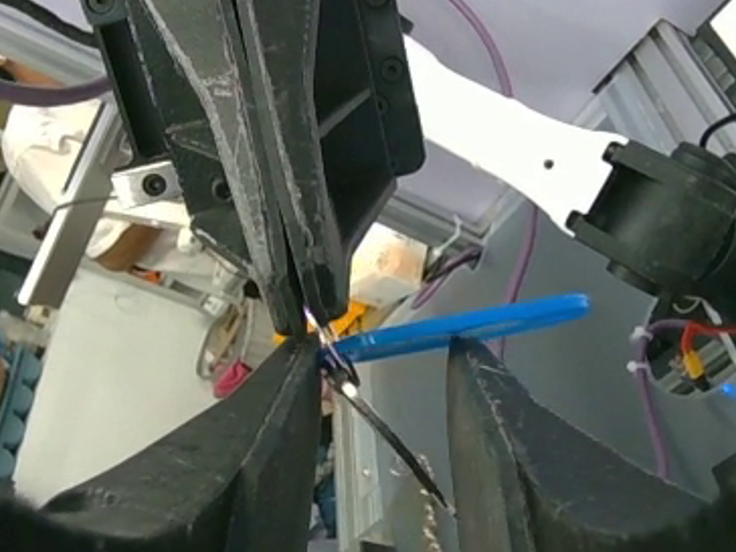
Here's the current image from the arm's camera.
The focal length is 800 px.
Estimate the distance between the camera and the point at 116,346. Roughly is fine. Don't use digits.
Two thousand seven hundred sixty-one millimetres
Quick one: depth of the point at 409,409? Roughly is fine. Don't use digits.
Eight hundred fifty-six millimetres
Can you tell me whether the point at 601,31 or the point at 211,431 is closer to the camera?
The point at 211,431
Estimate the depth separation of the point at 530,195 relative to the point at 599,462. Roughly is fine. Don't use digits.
Four hundred two millimetres
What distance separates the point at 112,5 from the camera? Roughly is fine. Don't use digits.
One hundred eighty-three millimetres
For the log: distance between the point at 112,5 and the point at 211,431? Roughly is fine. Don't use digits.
One hundred twenty-five millimetres
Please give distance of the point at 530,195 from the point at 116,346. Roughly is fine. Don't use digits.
Two thousand four hundred eighty-four millimetres
